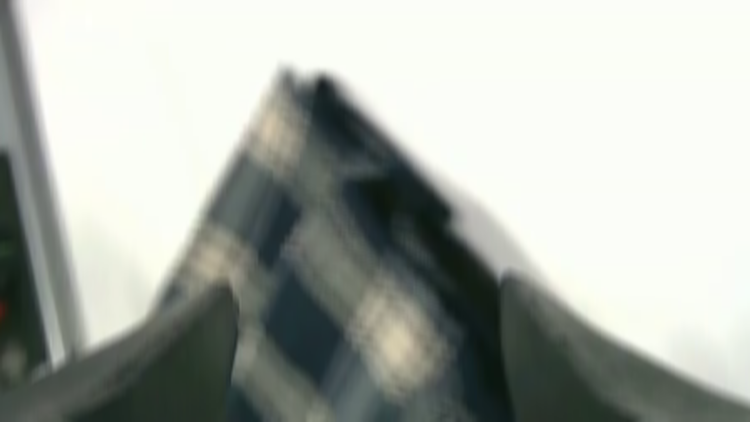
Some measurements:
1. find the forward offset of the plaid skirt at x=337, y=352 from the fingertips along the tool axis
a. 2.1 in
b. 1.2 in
a
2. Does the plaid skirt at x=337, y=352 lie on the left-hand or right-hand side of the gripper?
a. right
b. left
b
